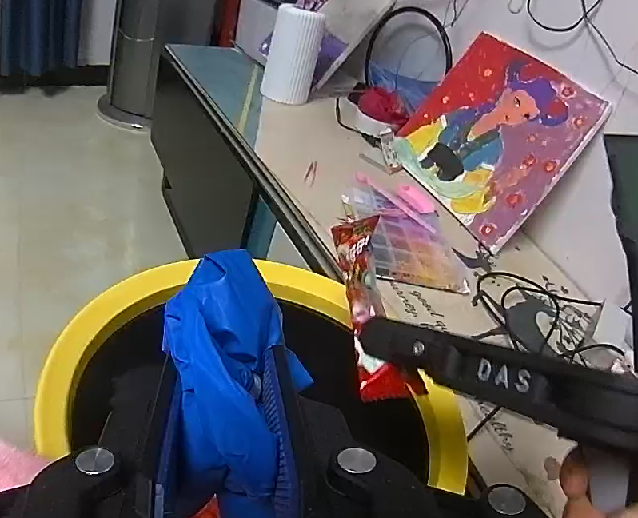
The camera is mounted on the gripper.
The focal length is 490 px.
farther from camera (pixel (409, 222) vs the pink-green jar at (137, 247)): no pink-green jar visible
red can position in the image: not in frame
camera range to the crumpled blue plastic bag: 10.0 cm
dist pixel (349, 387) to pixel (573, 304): 44.8 cm
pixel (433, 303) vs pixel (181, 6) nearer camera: pixel (433, 303)
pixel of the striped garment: striped garment not found
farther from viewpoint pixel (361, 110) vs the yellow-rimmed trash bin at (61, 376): pixel (361, 110)
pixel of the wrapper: (360, 272)
